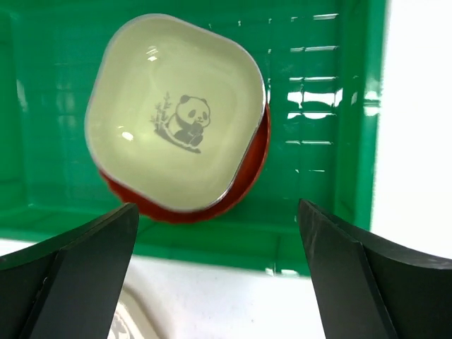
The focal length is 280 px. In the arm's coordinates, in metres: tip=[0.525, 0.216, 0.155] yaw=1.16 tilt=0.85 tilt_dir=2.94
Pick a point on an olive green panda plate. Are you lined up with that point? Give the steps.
Olive green panda plate: at (176, 107)
Where the gripper would land if lowered vertically: (248, 187)
Offset right in the picture ≈ -0.061 m
Offset up in the picture ≈ 0.070 m
Picture right, in the arm's axes = (cos(yaw), sin(yaw)) = (cos(1.16), sin(1.16)) = (0.399, 0.917)
Picture up, in the arm's axes = (-sin(yaw), cos(yaw)) = (-0.917, 0.399)
Move = offset right * picture right + offset up * picture up = -0.061 * (0.399, 0.917) + 0.070 * (-0.917, 0.399) = (-0.089, -0.028) m
Goal = tip + move = (0.525, 0.216) + (-0.089, -0.028) = (0.436, 0.188) m
Length of the move = sqrt((-0.089)^2 + (-0.028)^2) = 0.093 m
Lined up (within 0.02 m)? 0.093 >= 0.02, so no
